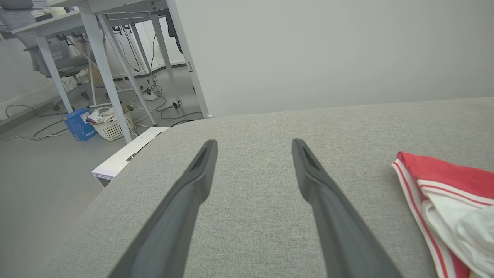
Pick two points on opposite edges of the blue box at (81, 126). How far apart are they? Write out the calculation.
True span ≈ 22.7 cm
Edge pixels: (74, 111), (87, 139)
Span in pixels = √((87 - 74)² + (139 - 111)²) = 31 px
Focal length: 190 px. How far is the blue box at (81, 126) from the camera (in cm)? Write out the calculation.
Distance = focal length × true span / span in pixels = 190 × 22.7 / 31 = 139.1 cm
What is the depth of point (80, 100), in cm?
232.9
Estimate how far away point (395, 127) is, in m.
0.31
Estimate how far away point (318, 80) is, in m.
0.61
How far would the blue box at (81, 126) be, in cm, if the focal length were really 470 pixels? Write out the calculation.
Distance = focal length × true span / span in pixels = 470 × 22.7 / 31 = 344.2 cm
